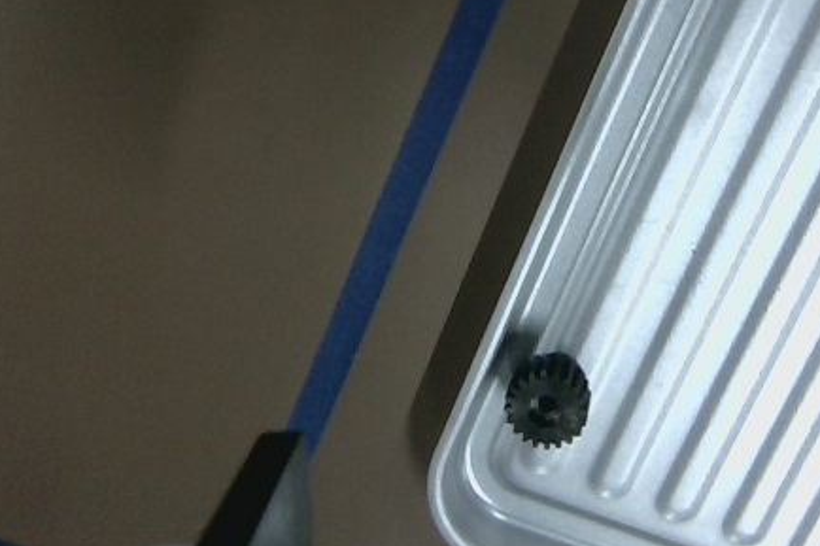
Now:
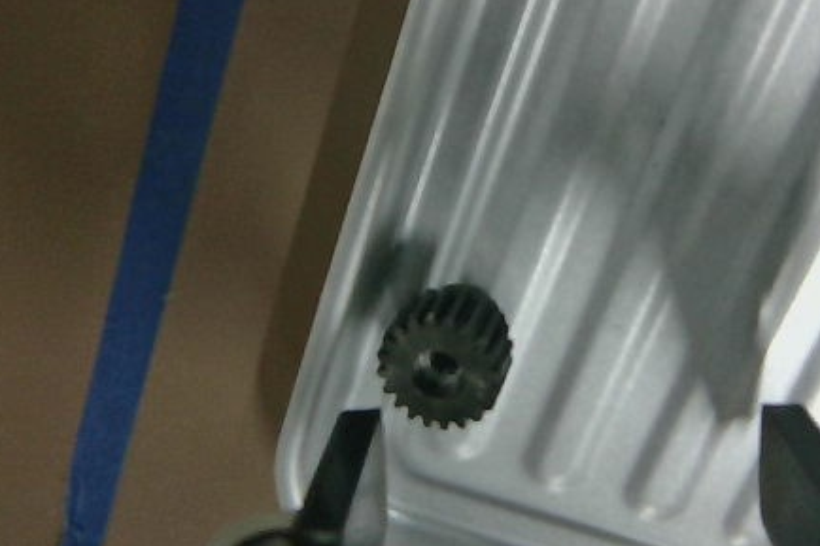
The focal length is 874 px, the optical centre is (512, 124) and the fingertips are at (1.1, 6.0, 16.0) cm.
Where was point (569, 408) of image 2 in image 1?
[623, 440]
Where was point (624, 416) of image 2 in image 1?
[660, 446]
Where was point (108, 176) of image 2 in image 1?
[327, 274]
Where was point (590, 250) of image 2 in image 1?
[642, 332]
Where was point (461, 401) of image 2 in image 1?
[561, 429]
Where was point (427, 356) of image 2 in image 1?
[536, 399]
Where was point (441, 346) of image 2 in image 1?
[549, 392]
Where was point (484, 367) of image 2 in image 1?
[576, 407]
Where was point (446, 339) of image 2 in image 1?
[554, 387]
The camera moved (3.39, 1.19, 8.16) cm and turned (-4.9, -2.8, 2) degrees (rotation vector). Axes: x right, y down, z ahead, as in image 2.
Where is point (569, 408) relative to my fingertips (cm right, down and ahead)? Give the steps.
Match in image 1: (623, 440)
Lens distortion: small
With the camera's turn undone = (623, 440) rotated by (4.9, 2.8, -2) degrees = (673, 355)
Shift in x = 673 - 569 = 104 px
Pixels from centre = 673 - 512 = 161 px
Depth = (focal length * move right - pixels from centre * move ahead) / shift = (874 * 3.39 - 161 * 8.16) / 104 = (2962.86 - 1313.76) / 104 = 1649.1 / 104 = 15.9 cm
Right of the camera = (x - centre x) * depth / focal length = (569 - 512) * 15.9 / 874 = 1.0 cm
Down from the camera = (y - centre y) * depth / focal length = (408 - 124) * 15.9 / 874 = 5.2 cm
Offset = (right, down, depth) - fingertips = (1.0, 5.2, 15.9) - (1.1, 6.0, 16.0) = (-0.1, -0.8, -0.1) cm
If I closed now, would that point be between the fingertips? yes
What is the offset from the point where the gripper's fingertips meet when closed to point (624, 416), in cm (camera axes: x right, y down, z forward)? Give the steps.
Match in image 1: (660, 446)
Lens distortion: small
With the camera's turn undone = (660, 446) rotated by (4.9, 2.8, -2) degrees = (709, 360)
Shift in x = 709 - 624 = 85 px
Pixels from centre = 709 - 512 = 197 px
Depth = (focal length * move right - pixels from centre * move ahead) / shift = (874 * 3.39 - 197 * 8.16) / 85 = (2962.86 - 1607.52) / 85 = 1355.34 / 85 = 15.9 cm
Right of the camera = (x - centre x) * depth / focal length = (624 - 512) * 15.9 / 874 = 2.0 cm
Down from the camera = (y - centre y) * depth / focal length = (416 - 124) * 15.9 / 874 = 5.3 cm
Offset = (right, down, depth) - fingertips = (2.0, 5.3, 15.9) - (1.1, 6.0, 16.0) = (0.9, -0.7, -0.1) cm
If I closed now, would that point be between the fingertips? yes
